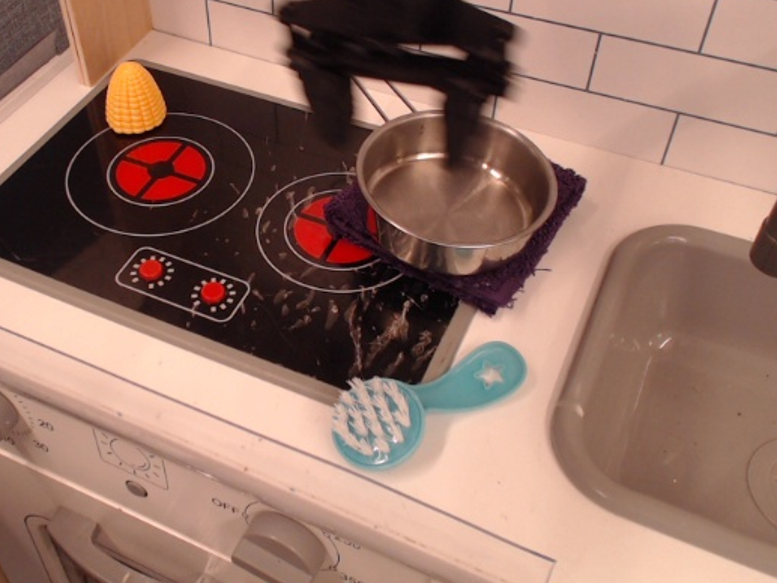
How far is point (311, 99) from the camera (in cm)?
40.7
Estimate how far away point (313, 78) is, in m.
0.396
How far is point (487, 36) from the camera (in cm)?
35.8
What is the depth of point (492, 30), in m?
0.360
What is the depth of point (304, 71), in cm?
39.5
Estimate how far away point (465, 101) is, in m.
0.372
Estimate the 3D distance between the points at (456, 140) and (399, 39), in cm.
5.3
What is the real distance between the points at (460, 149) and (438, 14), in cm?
5.9
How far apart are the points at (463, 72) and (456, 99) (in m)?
0.011
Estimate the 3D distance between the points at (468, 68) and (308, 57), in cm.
6.8
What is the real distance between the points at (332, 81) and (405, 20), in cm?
5.5
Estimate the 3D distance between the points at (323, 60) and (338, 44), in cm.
1.2
